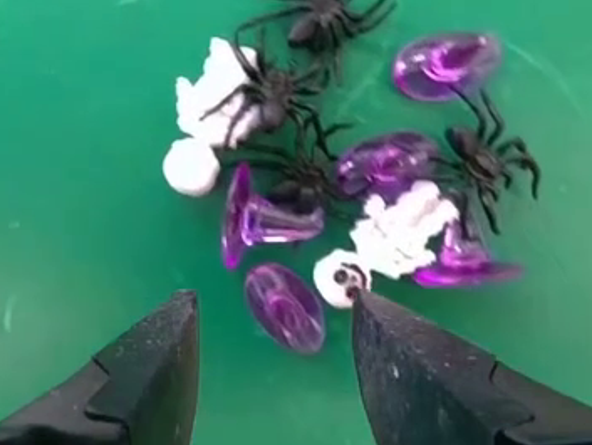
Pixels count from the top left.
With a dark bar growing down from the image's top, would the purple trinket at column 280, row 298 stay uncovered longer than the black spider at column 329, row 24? yes
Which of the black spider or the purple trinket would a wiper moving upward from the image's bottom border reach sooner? the purple trinket
